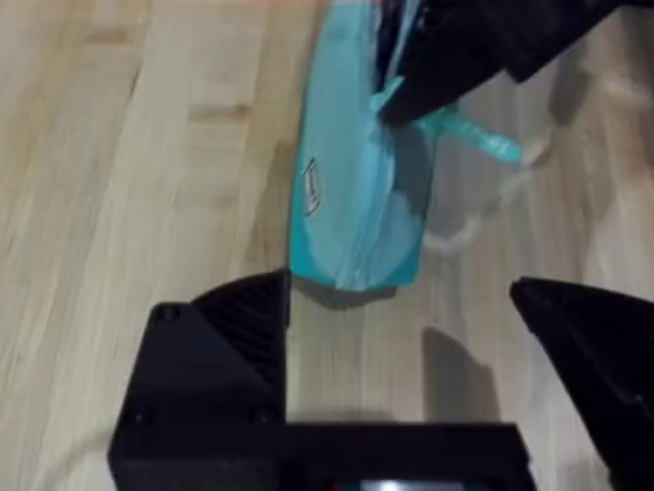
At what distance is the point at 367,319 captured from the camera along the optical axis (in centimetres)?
32.6

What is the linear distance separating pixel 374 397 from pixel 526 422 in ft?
0.312

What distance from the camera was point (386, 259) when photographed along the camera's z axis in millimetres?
275

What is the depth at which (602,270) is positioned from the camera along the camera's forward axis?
1.181 ft

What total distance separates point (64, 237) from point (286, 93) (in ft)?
0.641

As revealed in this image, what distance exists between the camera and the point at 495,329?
33.4 centimetres

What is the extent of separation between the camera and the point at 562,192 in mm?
381

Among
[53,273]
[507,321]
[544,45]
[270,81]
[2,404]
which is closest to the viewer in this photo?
[544,45]

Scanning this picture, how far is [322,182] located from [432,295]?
114mm

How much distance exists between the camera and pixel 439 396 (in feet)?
1.026

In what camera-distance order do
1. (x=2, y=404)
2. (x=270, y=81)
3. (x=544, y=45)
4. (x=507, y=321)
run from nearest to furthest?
(x=544, y=45) < (x=2, y=404) < (x=507, y=321) < (x=270, y=81)

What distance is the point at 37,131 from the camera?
13.79 inches

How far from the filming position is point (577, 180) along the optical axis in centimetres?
38.7

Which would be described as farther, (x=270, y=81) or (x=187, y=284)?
(x=270, y=81)

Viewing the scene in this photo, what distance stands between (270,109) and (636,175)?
28.3cm

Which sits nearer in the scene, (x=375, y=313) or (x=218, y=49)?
(x=375, y=313)

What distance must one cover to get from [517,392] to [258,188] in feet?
0.711

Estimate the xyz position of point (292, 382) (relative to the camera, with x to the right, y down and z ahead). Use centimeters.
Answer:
(-2.2, 8.4, 30.4)

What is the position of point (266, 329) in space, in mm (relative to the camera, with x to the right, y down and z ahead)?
(-19, 27, 157)

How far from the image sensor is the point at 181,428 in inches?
4.64

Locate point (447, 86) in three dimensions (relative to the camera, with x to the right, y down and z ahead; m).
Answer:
(0.042, -0.056, 0.178)

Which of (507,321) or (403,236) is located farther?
(507,321)

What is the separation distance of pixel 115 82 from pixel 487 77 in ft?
1.005
